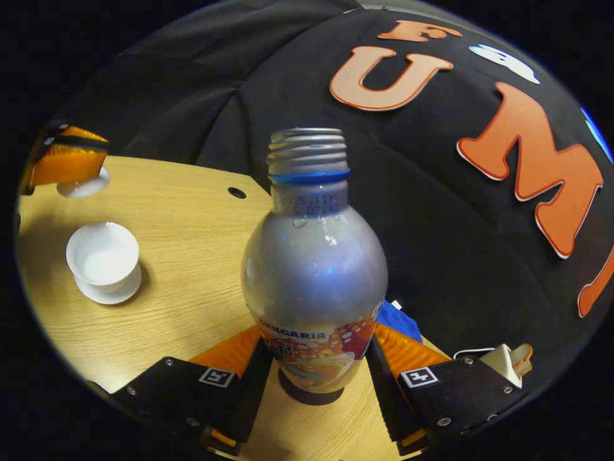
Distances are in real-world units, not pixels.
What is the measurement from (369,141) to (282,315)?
1.462 ft

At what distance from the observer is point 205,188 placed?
0.447 metres

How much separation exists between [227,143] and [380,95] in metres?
0.431

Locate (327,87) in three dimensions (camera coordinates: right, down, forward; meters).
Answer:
(0.045, -0.403, 0.388)

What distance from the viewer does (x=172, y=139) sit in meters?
0.522

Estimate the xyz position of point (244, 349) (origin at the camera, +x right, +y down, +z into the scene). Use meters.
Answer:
(-0.037, 0.078, 0.097)

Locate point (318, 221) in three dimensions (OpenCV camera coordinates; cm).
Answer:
(0.4, -0.3, 7.2)

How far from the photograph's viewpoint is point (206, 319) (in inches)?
7.42

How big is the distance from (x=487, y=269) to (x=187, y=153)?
870mm

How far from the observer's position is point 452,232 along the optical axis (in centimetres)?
31.0

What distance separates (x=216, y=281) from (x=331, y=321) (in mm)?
226

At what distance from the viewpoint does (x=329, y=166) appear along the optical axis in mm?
67

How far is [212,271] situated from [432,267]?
1.224 feet

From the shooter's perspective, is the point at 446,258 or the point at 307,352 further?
the point at 446,258

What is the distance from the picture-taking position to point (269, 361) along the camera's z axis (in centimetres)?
10.5

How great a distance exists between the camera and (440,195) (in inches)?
12.66

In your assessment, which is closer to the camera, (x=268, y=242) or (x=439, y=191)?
(x=268, y=242)

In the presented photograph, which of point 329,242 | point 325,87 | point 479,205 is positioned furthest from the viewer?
point 325,87

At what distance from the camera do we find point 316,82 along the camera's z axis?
389mm

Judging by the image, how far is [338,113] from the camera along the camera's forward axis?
0.413 meters

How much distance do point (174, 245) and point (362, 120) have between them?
467 mm

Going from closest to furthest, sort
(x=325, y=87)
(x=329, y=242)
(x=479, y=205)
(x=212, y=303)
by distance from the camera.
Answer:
(x=329, y=242)
(x=212, y=303)
(x=479, y=205)
(x=325, y=87)
